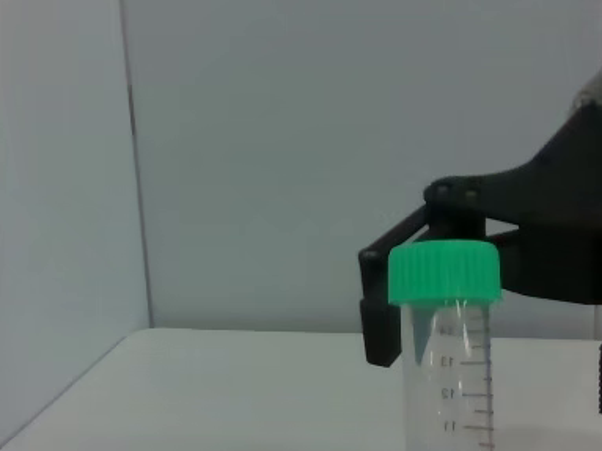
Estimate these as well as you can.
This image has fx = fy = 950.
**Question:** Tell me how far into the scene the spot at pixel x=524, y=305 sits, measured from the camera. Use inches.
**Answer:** 32.0in

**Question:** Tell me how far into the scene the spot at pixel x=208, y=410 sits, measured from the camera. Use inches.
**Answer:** 26.8in

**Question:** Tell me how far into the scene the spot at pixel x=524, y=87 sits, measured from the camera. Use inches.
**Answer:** 29.6in

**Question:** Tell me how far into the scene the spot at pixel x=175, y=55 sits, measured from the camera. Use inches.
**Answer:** 31.0in

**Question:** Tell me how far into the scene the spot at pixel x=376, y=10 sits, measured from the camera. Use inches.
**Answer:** 29.6in

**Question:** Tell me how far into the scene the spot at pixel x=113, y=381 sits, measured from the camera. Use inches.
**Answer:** 29.1in

